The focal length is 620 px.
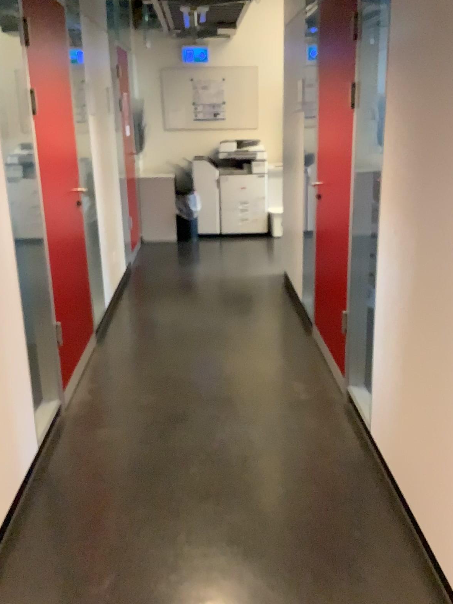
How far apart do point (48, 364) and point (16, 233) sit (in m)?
0.64

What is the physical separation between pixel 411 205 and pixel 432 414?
0.72 metres

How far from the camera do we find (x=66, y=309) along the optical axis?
350 centimetres

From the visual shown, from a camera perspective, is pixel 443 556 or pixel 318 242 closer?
pixel 443 556

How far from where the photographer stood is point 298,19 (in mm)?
4403

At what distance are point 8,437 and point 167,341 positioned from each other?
1966 mm

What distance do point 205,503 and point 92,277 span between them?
2058mm

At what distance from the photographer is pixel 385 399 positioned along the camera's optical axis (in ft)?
8.47

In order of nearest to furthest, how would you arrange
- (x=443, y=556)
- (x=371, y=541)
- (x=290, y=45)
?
1. (x=443, y=556)
2. (x=371, y=541)
3. (x=290, y=45)

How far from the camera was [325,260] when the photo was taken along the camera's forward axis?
11.7 ft

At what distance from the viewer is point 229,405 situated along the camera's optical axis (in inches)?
131

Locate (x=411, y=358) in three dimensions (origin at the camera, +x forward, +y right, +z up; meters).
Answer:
(2.23, 0.67, -0.20)

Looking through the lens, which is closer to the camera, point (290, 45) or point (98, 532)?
point (98, 532)

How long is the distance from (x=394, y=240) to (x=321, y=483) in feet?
3.47

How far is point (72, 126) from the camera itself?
12.1 ft

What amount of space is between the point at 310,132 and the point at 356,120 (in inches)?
61.1

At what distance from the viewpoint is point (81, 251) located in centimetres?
380

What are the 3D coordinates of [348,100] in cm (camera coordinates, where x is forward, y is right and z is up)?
(305, 60, 100)

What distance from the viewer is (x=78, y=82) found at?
3922 millimetres

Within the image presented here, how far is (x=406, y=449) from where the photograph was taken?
235cm

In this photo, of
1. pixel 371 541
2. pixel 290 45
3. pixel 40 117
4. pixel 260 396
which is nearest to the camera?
pixel 371 541

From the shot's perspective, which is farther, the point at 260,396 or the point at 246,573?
the point at 260,396

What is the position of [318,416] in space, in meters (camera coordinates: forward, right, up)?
(3.19, 0.47, -0.59)
